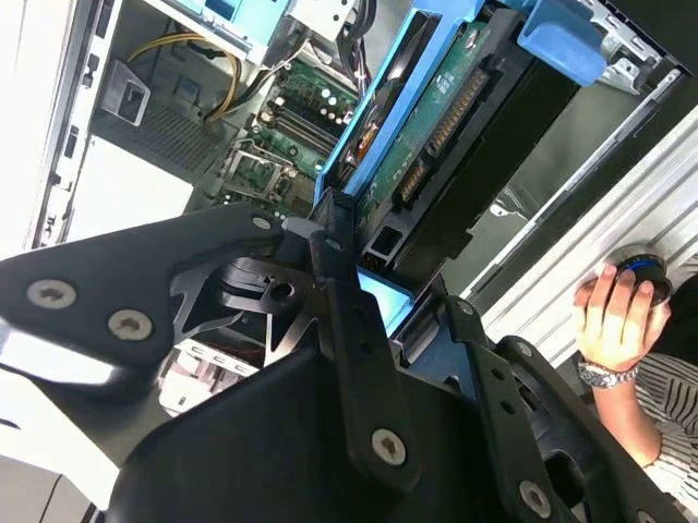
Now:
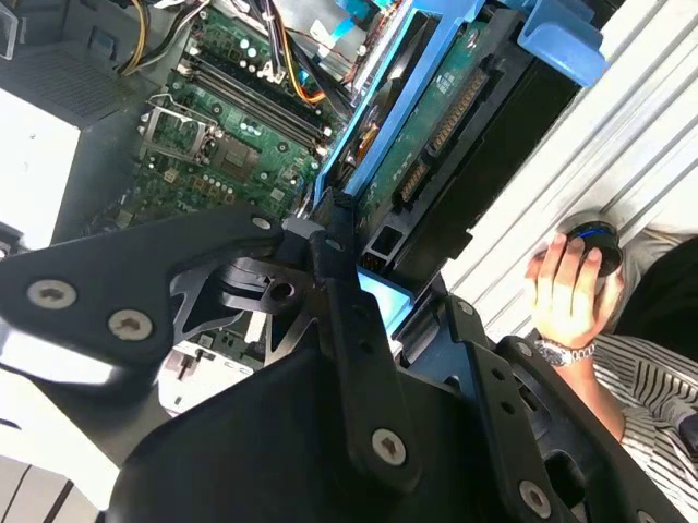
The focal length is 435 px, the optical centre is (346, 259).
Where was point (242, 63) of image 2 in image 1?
[323, 111]
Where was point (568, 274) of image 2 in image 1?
[620, 304]
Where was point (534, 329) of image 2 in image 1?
[578, 352]
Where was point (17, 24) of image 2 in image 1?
[148, 95]
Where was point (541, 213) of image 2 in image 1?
[591, 245]
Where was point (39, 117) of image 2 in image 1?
[156, 174]
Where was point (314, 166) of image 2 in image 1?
hidden
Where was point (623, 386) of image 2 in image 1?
[653, 401]
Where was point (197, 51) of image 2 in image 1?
[283, 101]
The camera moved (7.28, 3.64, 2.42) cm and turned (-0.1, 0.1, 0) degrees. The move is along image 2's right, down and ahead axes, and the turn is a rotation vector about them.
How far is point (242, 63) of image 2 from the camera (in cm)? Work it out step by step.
In image 1: (323, 111)
Lens distortion: small
With the camera's turn undone = (323, 111) rotated by (0.1, -0.1, 0) degrees = (322, 110)
Disparity in x = 322 - 242 = 80 px
Pixels from centre = 322 - 346 = -24 px
Depth = (focal length · move right - pixels from centre · move ahead) / disparity = (435 · 7.28 - (-24) · 2.42) / 80 = (3166.8 - (-58.08)) / 80 = 3224.88 / 80 = 40.3 cm
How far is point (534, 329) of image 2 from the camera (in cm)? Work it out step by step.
In image 1: (578, 352)
Lens distortion: small
With the camera's turn undone = (578, 352) rotated by (0.1, -0.1, 0) degrees = (577, 351)
Disparity in x = 577 - 534 = 43 px
Pixels from centre = 577 - 346 = 231 px
Depth = (focal length · move right - pixels from centre · move ahead) / disparity = (435 · 7.28 - 231 · 2.42) / 43 = (3166.8 - 559.02) / 43 = 2607.78 / 43 = 60.6 cm
